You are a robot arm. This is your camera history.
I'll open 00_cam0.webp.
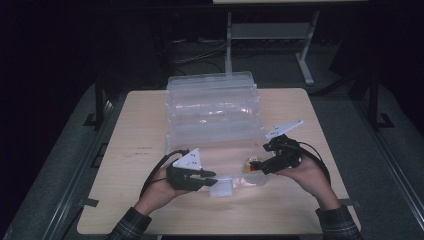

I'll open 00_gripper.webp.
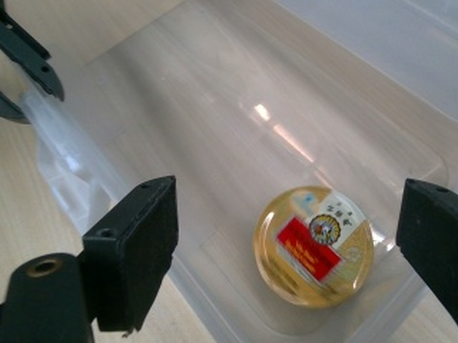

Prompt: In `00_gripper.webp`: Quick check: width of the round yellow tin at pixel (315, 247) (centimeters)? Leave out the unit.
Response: 7.0

